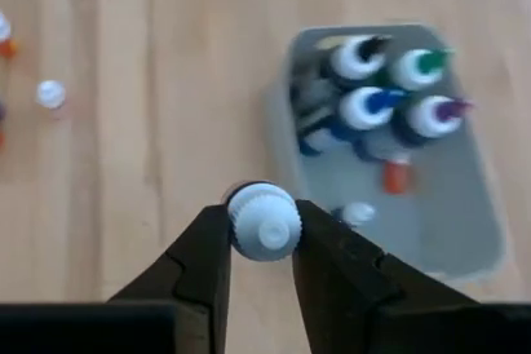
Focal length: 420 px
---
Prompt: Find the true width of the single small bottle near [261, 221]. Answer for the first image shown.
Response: It measures about 1.5 cm.

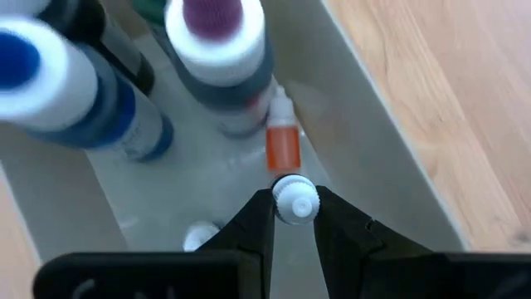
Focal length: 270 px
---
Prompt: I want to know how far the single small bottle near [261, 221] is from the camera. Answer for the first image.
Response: Looks like 8.8 cm.

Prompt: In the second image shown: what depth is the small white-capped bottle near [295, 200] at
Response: Maybe 8.5 cm.

